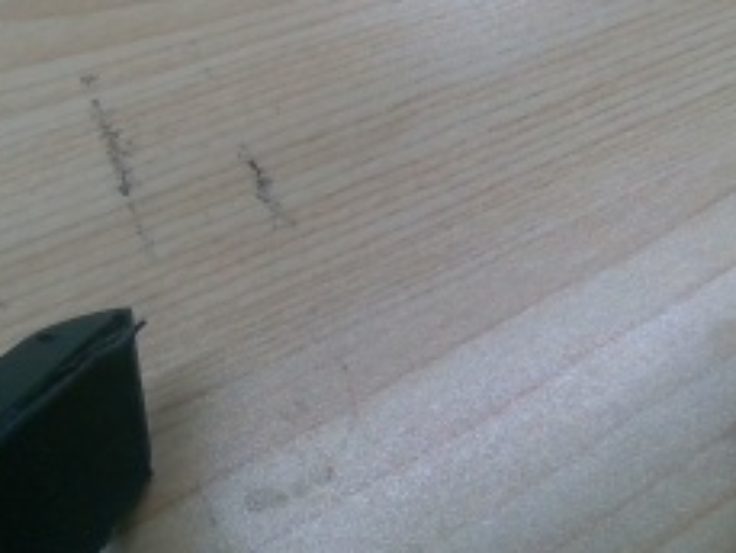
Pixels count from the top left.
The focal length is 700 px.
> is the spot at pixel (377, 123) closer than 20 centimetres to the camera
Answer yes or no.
yes
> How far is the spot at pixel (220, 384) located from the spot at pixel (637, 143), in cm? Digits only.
8.1
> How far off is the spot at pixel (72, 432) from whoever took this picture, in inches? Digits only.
2.8
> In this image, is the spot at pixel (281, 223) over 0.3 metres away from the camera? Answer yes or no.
no
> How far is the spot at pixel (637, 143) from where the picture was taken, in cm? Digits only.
12.0
